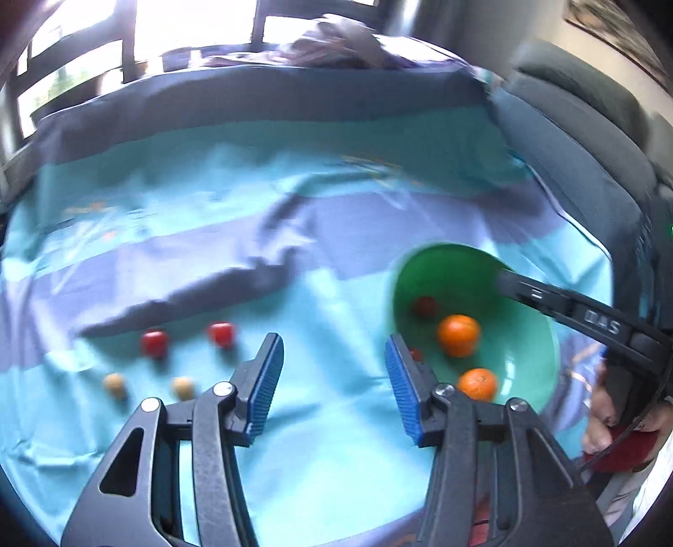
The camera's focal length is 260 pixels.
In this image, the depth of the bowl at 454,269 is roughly 284 millimeters.
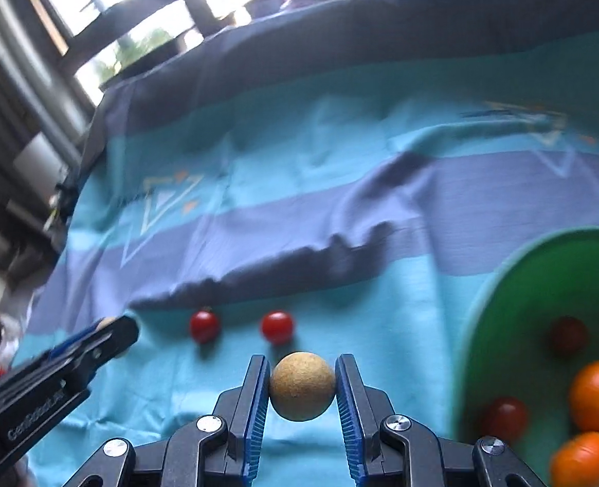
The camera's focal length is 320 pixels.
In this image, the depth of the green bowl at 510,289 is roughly 146 millimeters.
